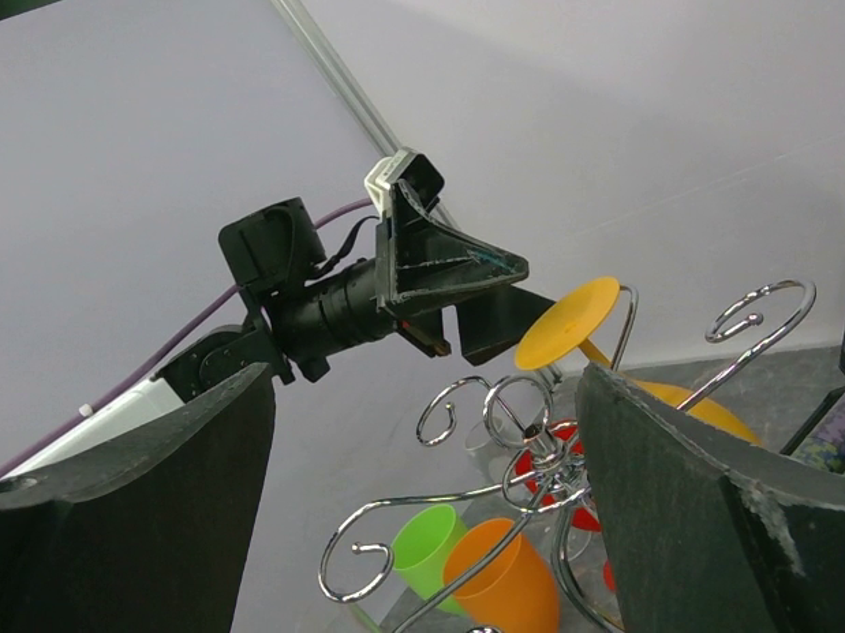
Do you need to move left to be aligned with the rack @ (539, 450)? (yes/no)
no

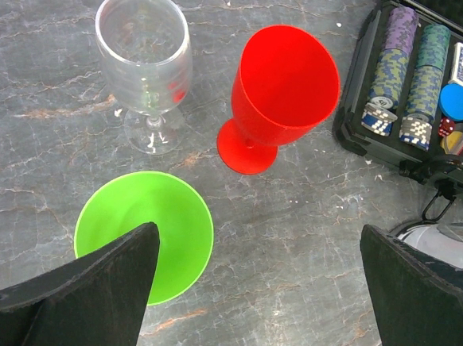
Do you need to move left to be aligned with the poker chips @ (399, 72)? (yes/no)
no

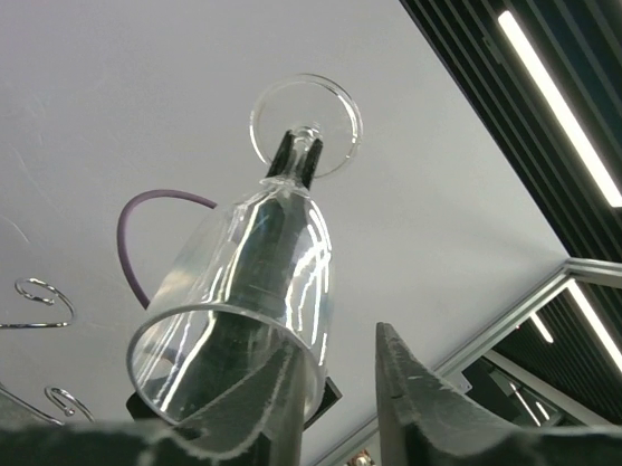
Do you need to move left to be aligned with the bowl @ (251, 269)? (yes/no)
yes

